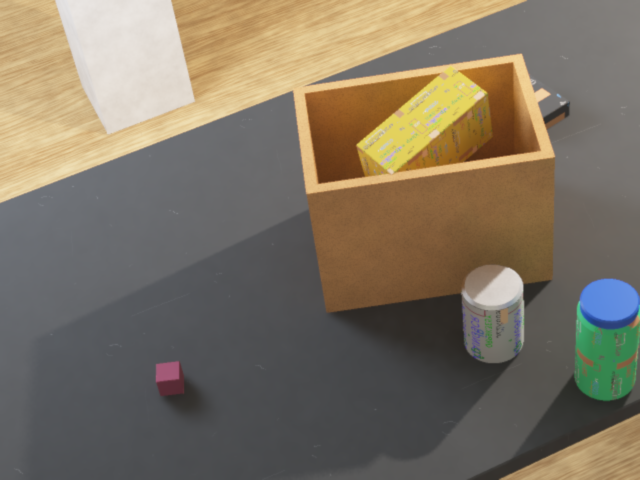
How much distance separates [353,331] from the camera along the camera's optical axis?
5.658 feet

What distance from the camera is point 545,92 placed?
196.1cm

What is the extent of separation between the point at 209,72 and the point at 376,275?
195.5cm

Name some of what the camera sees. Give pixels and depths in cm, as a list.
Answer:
- jar [607, 339]: 151.6 cm
- box [430, 128]: 162.3 cm

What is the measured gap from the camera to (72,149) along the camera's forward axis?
341.0 cm

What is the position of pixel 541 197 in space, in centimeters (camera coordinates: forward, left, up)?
(163.6, -27.2, 5.2)

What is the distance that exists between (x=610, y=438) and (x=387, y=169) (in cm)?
122.9

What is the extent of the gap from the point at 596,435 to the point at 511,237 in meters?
1.072

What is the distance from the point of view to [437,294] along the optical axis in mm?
1747

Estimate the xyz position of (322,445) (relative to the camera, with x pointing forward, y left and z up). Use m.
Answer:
(1.607, -0.003, -0.248)

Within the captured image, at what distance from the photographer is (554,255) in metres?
1.776

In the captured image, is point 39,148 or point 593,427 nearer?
point 593,427

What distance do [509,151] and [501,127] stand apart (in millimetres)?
47

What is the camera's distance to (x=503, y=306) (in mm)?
1585

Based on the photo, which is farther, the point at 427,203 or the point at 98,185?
the point at 98,185

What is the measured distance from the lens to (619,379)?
1.571 metres

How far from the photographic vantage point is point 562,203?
1.840 metres

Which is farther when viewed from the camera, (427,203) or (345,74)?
(345,74)
